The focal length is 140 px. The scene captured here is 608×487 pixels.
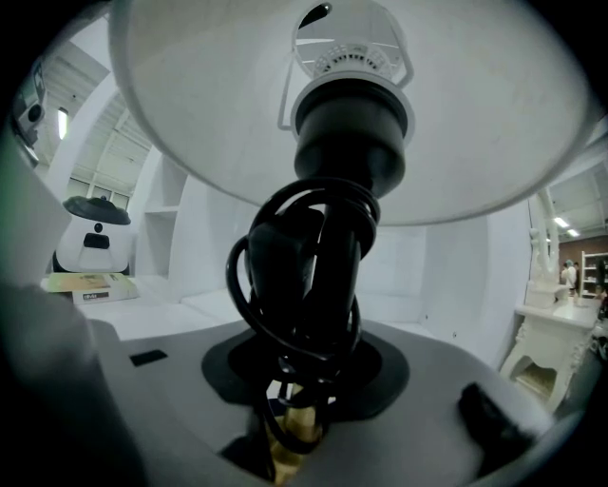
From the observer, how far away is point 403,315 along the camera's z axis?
38.4 centimetres

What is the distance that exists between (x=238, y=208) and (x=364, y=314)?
59.8 centimetres

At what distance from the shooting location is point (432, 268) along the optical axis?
0.357m

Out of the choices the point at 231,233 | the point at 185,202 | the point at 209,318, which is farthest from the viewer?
the point at 231,233

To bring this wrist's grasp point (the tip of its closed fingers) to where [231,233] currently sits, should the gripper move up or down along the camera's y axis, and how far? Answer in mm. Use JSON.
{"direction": "up", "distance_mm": 83}

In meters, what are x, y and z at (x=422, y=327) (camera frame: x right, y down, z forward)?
(0.343, 0.255, 0.315)

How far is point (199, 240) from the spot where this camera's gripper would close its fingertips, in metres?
0.418

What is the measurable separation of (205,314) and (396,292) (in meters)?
0.552

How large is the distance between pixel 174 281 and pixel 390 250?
65.8 cm

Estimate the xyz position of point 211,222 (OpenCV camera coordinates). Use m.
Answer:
(-0.306, -0.062, 0.414)

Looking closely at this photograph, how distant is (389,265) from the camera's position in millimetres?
436

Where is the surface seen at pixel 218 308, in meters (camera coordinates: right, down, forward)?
(-0.226, 0.175, 0.320)

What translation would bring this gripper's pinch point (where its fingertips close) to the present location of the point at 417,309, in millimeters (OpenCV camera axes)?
(377, 173, 271)

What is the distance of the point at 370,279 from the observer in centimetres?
44.0

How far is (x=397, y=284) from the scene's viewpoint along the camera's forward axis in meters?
0.422

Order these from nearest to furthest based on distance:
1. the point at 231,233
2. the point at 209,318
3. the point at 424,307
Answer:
the point at 209,318, the point at 424,307, the point at 231,233

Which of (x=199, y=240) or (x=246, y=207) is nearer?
(x=199, y=240)

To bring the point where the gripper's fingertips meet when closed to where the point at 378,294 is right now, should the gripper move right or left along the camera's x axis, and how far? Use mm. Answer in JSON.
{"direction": "right", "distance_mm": 243}

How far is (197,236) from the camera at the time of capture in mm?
366

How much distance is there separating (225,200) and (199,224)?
0.460ft

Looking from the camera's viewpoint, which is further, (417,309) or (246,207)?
(246,207)

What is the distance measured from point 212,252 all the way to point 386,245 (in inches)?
22.98

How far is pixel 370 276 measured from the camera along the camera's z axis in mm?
442

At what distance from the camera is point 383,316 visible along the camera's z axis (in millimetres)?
396

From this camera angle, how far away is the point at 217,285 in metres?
0.455

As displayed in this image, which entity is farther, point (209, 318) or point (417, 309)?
point (417, 309)

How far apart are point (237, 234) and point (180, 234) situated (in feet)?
0.797
